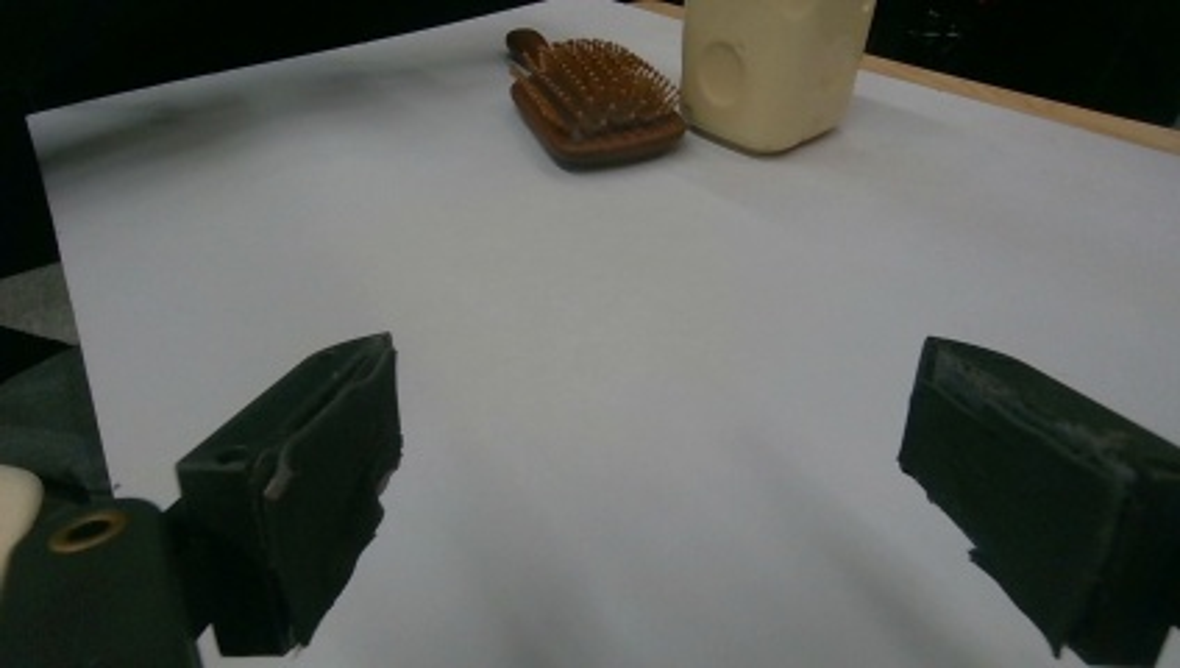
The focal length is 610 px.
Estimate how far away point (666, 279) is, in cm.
26.2
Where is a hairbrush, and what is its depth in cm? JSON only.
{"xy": [599, 104], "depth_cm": 33.7}
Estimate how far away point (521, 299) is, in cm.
25.5
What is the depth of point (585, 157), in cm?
33.2
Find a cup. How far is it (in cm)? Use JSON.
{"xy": [772, 62], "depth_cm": 30.6}
